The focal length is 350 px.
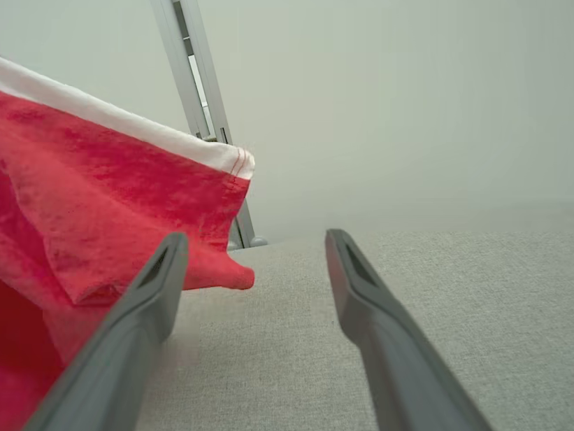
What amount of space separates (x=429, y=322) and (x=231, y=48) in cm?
58.1

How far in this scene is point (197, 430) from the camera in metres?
0.24

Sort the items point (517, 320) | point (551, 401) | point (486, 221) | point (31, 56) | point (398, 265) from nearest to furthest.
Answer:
point (551, 401) < point (517, 320) < point (398, 265) < point (486, 221) < point (31, 56)

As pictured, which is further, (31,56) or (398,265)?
(31,56)

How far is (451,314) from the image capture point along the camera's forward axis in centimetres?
31.3

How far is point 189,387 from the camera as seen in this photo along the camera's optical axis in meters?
0.28

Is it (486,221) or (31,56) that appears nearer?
(486,221)

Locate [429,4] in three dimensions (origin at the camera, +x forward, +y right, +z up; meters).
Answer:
(0.629, 0.249, 0.370)

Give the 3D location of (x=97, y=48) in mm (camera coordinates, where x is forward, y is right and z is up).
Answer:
(641, -375, 333)

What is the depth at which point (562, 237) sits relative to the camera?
0.40 meters

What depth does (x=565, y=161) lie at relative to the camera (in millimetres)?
744

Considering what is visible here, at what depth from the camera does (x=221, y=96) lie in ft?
2.25

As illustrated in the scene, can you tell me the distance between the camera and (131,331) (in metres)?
0.07

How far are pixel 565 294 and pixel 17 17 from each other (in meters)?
0.94

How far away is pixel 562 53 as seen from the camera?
66.3 centimetres

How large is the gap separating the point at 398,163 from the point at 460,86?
0.576 ft

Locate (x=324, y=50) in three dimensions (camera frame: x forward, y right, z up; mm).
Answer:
(656, 69, 309)

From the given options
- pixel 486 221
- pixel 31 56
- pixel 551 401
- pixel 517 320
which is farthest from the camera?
pixel 31 56

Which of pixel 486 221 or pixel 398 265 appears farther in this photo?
pixel 486 221

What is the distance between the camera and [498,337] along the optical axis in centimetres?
28.4

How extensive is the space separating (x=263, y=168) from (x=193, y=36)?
293 millimetres

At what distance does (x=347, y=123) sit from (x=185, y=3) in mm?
385

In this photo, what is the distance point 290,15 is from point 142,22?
11.04 inches
